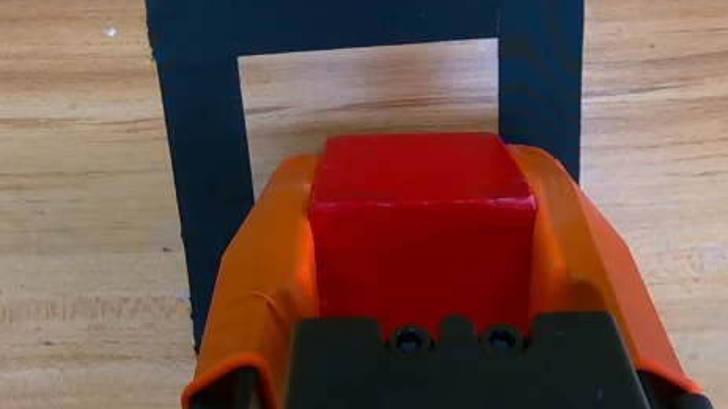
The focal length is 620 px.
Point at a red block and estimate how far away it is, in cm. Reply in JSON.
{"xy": [420, 219], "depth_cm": 11.0}
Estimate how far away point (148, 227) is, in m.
0.160
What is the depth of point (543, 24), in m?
0.145
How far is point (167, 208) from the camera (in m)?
0.159
